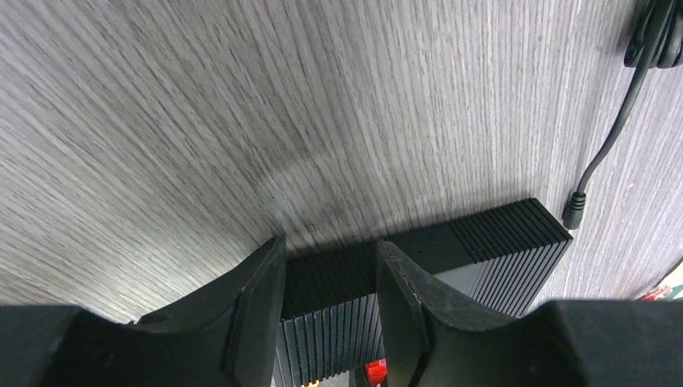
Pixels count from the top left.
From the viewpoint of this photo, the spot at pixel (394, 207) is 15.7 cm away.
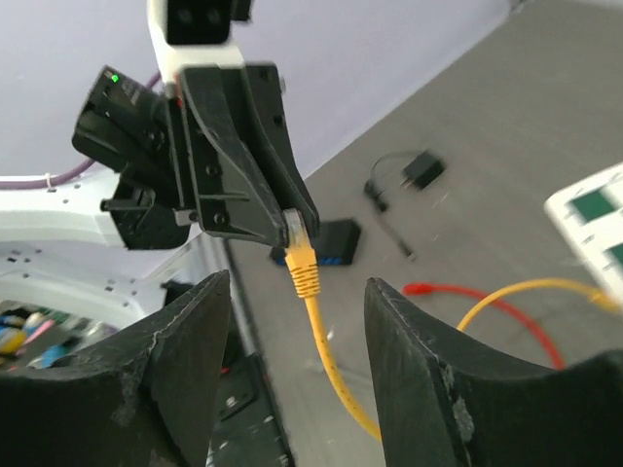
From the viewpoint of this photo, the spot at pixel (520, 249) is 48.0 cm away.
